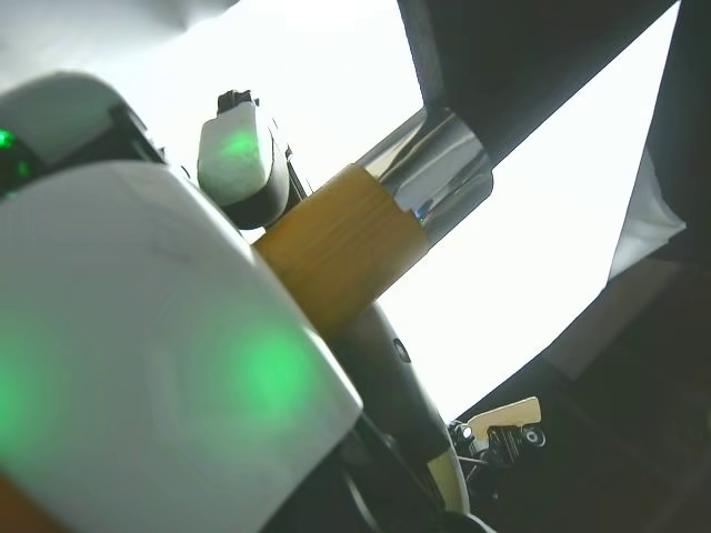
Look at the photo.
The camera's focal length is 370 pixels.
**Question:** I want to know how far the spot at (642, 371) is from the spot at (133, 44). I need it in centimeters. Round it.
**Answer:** Around 252 centimetres.

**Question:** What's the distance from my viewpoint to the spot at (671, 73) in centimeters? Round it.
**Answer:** The spot at (671, 73) sits about 41 centimetres away.

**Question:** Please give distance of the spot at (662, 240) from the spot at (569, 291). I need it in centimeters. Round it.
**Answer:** I get 19 centimetres.

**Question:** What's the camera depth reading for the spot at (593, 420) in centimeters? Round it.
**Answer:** It's 203 centimetres away.

